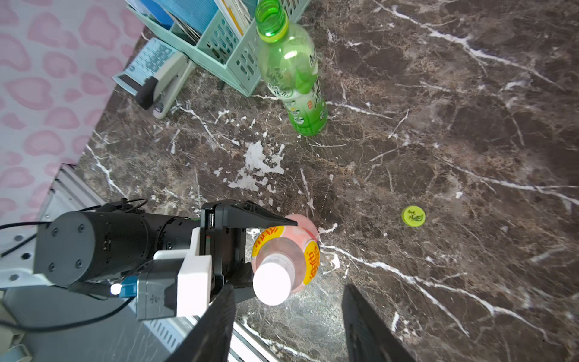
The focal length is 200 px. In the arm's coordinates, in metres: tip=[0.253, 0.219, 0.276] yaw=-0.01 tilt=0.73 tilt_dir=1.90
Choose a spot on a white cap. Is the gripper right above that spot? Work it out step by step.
White cap: pixel (274, 277)
Where the gripper would land: (322, 259)
Offset right in the picture ≈ -0.027 m
Offset up in the picture ≈ -0.003 m
Picture right, in the arm's axes = (cos(yaw), sin(yaw)) = (cos(-0.01), sin(-0.01)) = (1.000, -0.010)
Picture up, in the arm's axes = (-sin(yaw), cos(yaw)) = (0.010, 1.000)
Move = offset right × picture right + offset up × picture up = -0.027 × (1.000, -0.010) + (-0.003) × (0.010, 1.000) = (-0.027, -0.003) m
New position = tip + move = (0.253, 0.219) + (-0.027, -0.003) = (0.226, 0.216) m
Distance to move = √((-0.027)² + (-0.003)²) = 0.027 m
Lined up (within 0.02 m)? 0.027 ≥ 0.02, so no
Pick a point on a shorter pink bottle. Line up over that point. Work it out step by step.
Shorter pink bottle: pixel (286, 249)
Where the gripper would land: (322, 259)
Offset right in the picture ≈ -0.027 m
Offset up in the picture ≈ 0.013 m
Picture right, in the arm's axes = (cos(yaw), sin(yaw)) = (cos(-0.01), sin(-0.01)) = (1.000, -0.010)
Picture up, in the arm's axes = (-sin(yaw), cos(yaw)) = (0.010, 1.000)
Move = offset right × picture right + offset up × picture up = -0.027 × (1.000, -0.010) + 0.013 × (0.010, 1.000) = (-0.027, 0.013) m
New position = tip + move = (0.253, 0.219) + (-0.027, 0.013) = (0.226, 0.232) m
Distance to move = √((-0.027)² + 0.013²) = 0.030 m
Lined up before moving (within 0.02 m)? 0.030 ≥ 0.02, so no
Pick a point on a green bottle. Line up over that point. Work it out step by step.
Green bottle: pixel (286, 59)
Where the gripper would land: (322, 259)
Offset right in the picture ≈ -0.025 m
Offset up in the picture ≈ 0.189 m
Picture right, in the arm's axes = (cos(yaw), sin(yaw)) = (cos(-0.01), sin(-0.01)) = (1.000, -0.010)
Picture up, in the arm's axes = (-sin(yaw), cos(yaw)) = (0.010, 1.000)
Move = offset right × picture right + offset up × picture up = -0.025 × (1.000, -0.010) + 0.189 × (0.010, 1.000) = (-0.023, 0.189) m
New position = tip + move = (0.253, 0.219) + (-0.023, 0.189) = (0.230, 0.408) m
Distance to move = √((-0.023)² + 0.189²) = 0.190 m
Lined up before moving (within 0.02 m)? 0.190 ≥ 0.02, so no
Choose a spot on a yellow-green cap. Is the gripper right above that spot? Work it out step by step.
Yellow-green cap: pixel (413, 214)
Where the gripper would land: (322, 259)
Offset right in the picture ≈ 0.123 m
Offset up in the picture ≈ 0.052 m
Picture right, in the arm's axes = (cos(yaw), sin(yaw)) = (cos(-0.01), sin(-0.01)) = (1.000, -0.010)
Picture up, in the arm's axes = (-sin(yaw), cos(yaw)) = (0.010, 1.000)
Move = offset right × picture right + offset up × picture up = 0.123 × (1.000, -0.010) + 0.052 × (0.010, 1.000) = (0.124, 0.051) m
New position = tip + move = (0.253, 0.219) + (0.124, 0.051) = (0.377, 0.270) m
Distance to move = √(0.124² + 0.051²) = 0.134 m
Lined up (within 0.02 m)? 0.134 ≥ 0.02, so no
